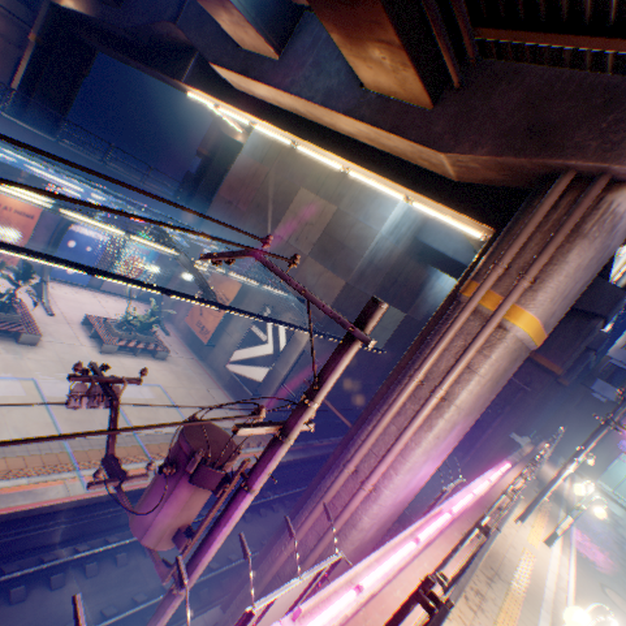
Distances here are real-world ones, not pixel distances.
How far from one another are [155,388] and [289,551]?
12.4 m

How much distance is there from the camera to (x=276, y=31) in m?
11.8

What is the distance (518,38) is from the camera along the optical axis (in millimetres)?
8124

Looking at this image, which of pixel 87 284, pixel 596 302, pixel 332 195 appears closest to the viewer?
pixel 596 302

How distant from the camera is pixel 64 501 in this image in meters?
11.5

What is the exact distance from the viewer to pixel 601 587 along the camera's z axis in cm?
1365

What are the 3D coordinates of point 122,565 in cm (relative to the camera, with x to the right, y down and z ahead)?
(-584, 774, 1225)

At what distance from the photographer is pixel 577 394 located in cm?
3665

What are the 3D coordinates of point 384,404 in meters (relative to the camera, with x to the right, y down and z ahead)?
(1.58, 2.05, 9.46)

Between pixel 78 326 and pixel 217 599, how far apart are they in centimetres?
1427

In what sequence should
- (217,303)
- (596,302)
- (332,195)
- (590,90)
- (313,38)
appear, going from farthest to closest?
1. (332,195)
2. (596,302)
3. (217,303)
4. (313,38)
5. (590,90)

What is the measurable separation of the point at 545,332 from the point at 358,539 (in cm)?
647

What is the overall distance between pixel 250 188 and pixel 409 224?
1032cm

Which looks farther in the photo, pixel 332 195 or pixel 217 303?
pixel 332 195

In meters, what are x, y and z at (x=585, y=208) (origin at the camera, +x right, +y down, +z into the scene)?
(4.89, -1.88, 7.92)

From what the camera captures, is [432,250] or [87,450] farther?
[432,250]

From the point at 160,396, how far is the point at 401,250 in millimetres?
14954

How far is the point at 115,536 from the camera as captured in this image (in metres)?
12.8

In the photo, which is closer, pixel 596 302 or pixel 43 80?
pixel 596 302

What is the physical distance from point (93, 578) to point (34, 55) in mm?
28863

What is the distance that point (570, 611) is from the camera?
5152 mm

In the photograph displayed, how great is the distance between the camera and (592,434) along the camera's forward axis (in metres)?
13.0

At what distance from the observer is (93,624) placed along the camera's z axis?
10.4 meters
